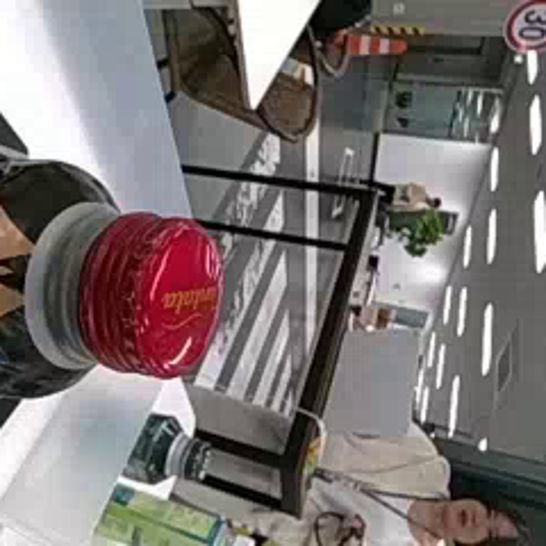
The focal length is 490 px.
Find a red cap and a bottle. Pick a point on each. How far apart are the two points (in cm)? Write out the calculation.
Red cap: at (151, 269), depth ≈ 10.4 cm
Bottle: at (1, 285), depth ≈ 10.6 cm
Offset in the image plane ≈ 3.3 cm
Depth offset = 10.6 − 10.4 = 0.2 cm
Straight-line distance = √(offset in the image plane² + depth offset²) = √(3.3² + 0.2²) = 3.3 cm
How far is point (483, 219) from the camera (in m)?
8.090
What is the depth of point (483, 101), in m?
7.836
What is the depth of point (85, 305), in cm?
10.6
